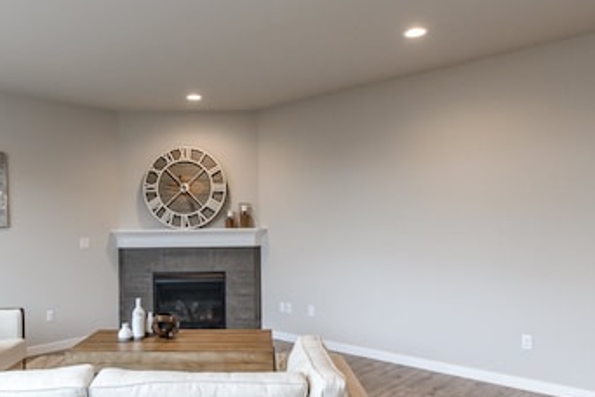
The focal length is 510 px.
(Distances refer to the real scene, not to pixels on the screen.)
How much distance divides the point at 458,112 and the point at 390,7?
155 cm

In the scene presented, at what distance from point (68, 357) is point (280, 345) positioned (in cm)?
257

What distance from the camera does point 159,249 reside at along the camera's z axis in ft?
18.3

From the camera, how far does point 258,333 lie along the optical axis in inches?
151

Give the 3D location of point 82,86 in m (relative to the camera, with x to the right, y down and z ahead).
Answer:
(-2.01, -1.04, 4.65)

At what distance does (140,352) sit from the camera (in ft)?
10.5

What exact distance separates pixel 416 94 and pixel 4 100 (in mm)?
3853

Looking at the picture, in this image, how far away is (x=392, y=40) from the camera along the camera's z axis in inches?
153

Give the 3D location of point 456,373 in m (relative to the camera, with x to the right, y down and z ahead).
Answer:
(1.33, 1.50, 4.45)

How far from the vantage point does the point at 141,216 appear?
5659mm

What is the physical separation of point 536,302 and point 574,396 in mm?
705

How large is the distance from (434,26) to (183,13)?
1670 millimetres

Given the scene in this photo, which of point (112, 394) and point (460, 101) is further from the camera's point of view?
point (460, 101)

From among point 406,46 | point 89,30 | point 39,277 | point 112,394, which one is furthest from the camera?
point 39,277

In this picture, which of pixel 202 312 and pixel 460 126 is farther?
pixel 202 312

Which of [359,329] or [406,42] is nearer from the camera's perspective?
[406,42]

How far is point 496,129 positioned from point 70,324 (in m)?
4.43

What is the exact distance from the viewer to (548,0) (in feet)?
10.8

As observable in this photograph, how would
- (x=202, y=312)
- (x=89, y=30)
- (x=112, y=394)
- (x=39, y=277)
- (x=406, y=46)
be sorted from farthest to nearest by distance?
(x=202, y=312), (x=39, y=277), (x=406, y=46), (x=89, y=30), (x=112, y=394)

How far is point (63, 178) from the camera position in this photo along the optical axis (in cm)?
512

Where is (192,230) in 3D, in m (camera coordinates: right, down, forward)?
(-1.17, 0.36, 5.53)

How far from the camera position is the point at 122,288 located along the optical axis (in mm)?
5512

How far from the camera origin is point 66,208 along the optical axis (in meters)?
5.13
